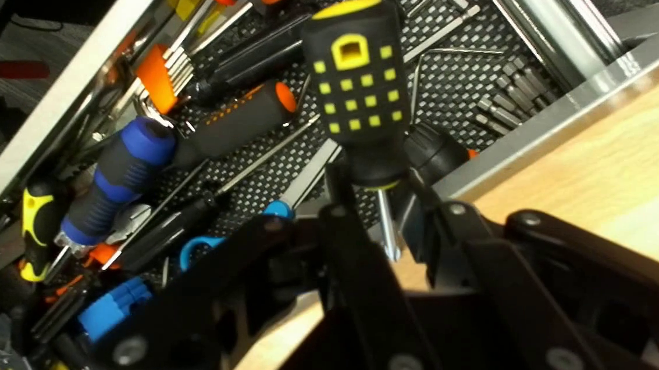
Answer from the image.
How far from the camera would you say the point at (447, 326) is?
About 8.6 cm.
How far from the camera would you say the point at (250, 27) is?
About 33.3 cm.
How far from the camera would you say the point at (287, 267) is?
About 12.0 cm.
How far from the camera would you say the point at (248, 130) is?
About 33.6 cm.
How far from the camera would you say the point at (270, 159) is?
About 37.0 cm.
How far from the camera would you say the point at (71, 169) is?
About 38.3 cm.
